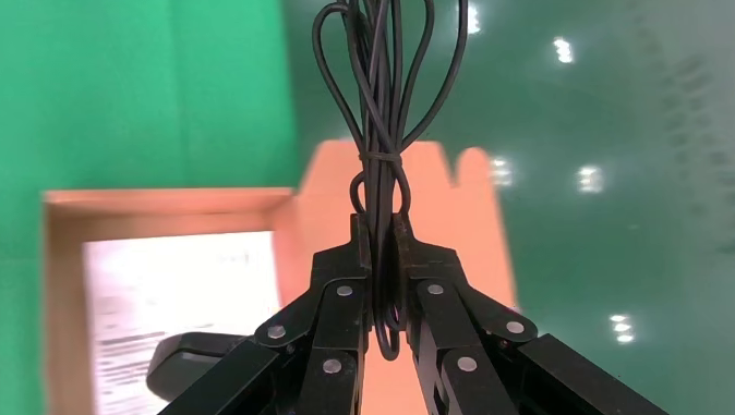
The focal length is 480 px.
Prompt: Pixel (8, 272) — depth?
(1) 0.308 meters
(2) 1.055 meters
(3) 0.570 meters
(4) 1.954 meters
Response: 1

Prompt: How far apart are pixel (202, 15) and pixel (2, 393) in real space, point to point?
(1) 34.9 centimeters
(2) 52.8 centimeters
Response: 1

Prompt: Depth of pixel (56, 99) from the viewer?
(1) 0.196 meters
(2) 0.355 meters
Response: 2

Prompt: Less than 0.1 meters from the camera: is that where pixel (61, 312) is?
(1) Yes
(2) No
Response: 2

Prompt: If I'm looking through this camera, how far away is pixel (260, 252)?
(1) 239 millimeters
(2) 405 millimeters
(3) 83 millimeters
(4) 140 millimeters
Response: 2

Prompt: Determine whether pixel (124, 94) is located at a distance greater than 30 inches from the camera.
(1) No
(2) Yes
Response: 1

